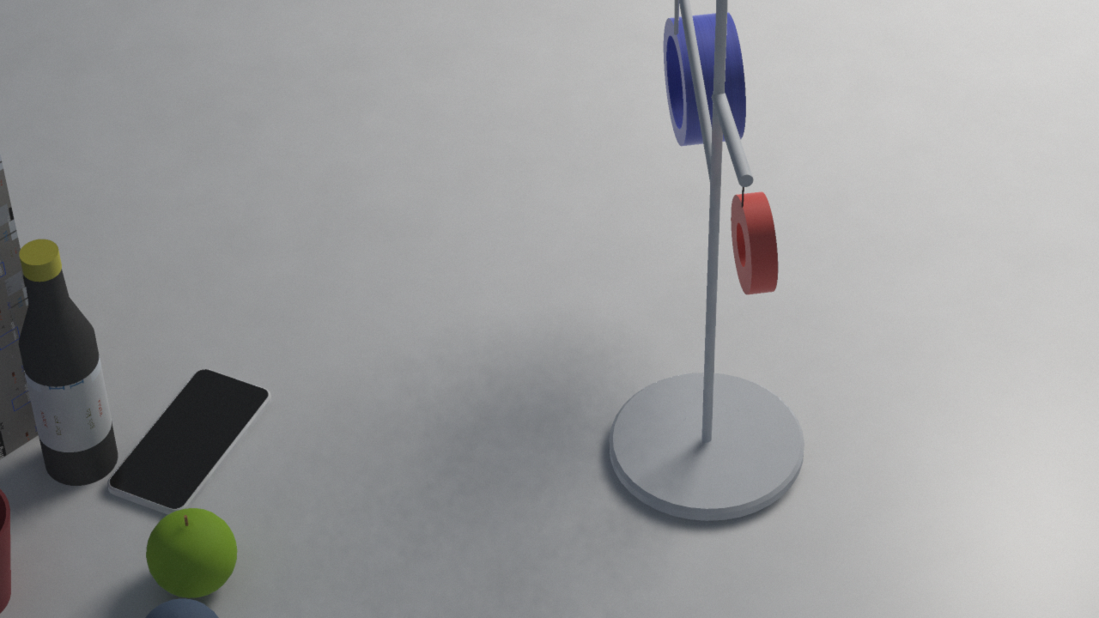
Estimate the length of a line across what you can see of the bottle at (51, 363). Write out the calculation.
Real span: about 5.9 cm
Edges: (24, 369), (99, 354)
Span in pixels = sqrt((99 - 24)^2 + (369 - 354)^2) = 76 px
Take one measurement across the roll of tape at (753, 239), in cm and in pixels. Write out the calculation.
Real span: about 7.1 cm
Edges: (748, 193), (760, 292)
Span in pixels = sqrt((760 - 748)^2 + (292 - 193)^2) = 100 px
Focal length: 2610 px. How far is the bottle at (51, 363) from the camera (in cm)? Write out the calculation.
Depth = focal length * real span / span in pixels = 2610 * 5.9 / 76 = 202.6 cm
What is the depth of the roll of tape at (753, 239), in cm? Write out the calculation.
Depth = focal length * real span / span in pixels = 2610 * 7.1 / 100 = 185.3 cm
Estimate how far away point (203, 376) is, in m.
2.207
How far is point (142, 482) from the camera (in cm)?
211.9
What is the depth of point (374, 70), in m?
2.517
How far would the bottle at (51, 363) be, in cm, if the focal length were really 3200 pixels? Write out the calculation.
Depth = focal length * real span / span in pixels = 3200 * 5.9 / 76 = 248.4 cm
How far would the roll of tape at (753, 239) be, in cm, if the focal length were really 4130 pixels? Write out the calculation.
Depth = focal length * real span / span in pixels = 4130 * 7.1 / 100 = 293.2 cm
